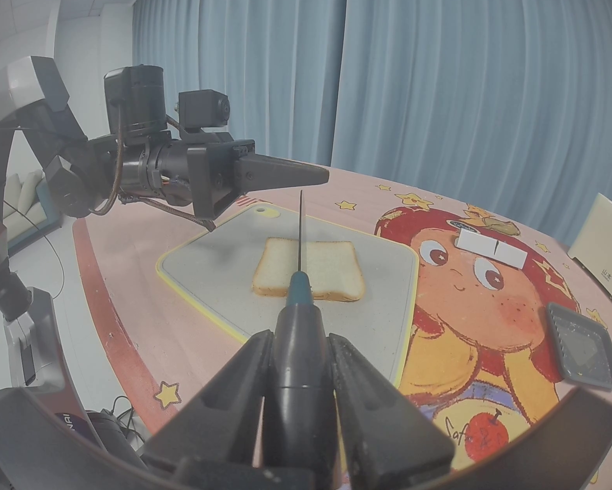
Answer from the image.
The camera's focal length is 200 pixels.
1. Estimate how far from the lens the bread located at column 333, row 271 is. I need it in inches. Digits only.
7.5
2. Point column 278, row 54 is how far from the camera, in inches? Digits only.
33.5
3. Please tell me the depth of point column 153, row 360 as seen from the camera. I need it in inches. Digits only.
4.6
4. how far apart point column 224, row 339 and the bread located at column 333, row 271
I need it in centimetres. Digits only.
11.1
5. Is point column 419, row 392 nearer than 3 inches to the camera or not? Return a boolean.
false
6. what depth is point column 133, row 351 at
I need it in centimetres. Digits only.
11.7
